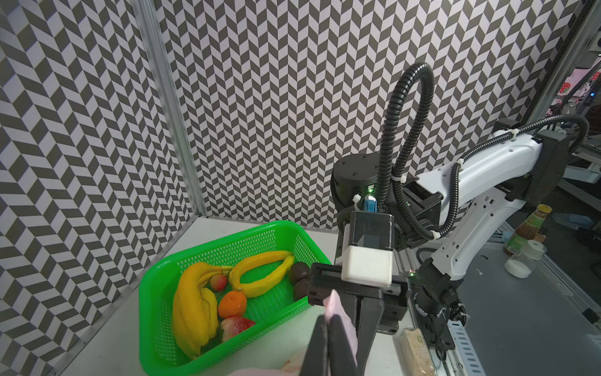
So how far away from us is the spot at <298, 22> in this picture, in centimeters? Reply in plain English. Answer: Its depth is about 50.4cm.
Can you tell how far the spot at <79, 219> is from the camera, in centimeters? Reply in plain English. Answer: Maybe 42.2cm.
Find the depth of the spot at <98, 323>. Report lengths in centimeters. Reply in plain English. Answer: Roughly 47.1cm from the viewpoint.
What is the depth value of the spot at <233, 293>, in centimeters? Reply in plain English. Answer: 48.4cm, roughly.
Using depth, how far is the spot at <298, 22> from the spot at <79, 219>, in centimeters? Reply in plain English. Answer: It comes to 61.8cm.
Distance of the spot at <98, 323> relative to the spot at <124, 166>, in centimeters? Reply in plain English. Answer: approx 33.4cm
